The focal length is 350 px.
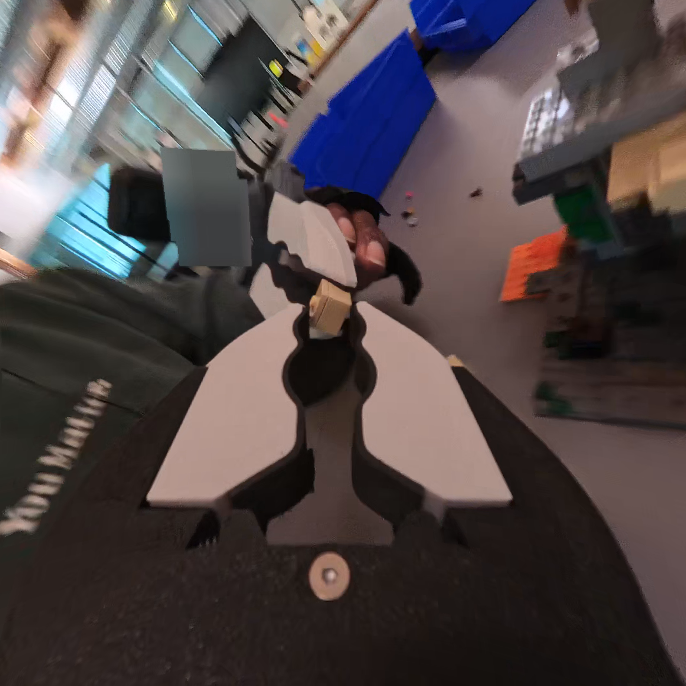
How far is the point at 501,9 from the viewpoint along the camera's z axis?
471 mm

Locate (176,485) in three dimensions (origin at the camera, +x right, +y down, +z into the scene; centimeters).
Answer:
(-3.1, 2.7, 6.5)

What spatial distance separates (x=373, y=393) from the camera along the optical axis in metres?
0.087

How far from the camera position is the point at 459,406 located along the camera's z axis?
84 millimetres

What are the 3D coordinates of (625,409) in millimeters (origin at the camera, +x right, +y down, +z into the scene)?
(127, 29, 164)

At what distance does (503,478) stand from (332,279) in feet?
0.336

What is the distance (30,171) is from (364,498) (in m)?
6.504

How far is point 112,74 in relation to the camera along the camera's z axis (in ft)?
15.392

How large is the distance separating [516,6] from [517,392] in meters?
0.575

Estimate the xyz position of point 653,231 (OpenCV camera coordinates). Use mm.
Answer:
(159, -58, 183)

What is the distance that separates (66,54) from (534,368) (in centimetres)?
644.2

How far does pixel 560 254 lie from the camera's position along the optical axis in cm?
23.0

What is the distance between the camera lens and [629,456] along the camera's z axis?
0.520 ft

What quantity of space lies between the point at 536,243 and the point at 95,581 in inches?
11.02

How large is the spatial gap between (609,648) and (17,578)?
0.305 metres

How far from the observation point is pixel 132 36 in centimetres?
446.4

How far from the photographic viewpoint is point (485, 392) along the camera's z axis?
3.49 inches

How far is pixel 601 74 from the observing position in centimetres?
14.6
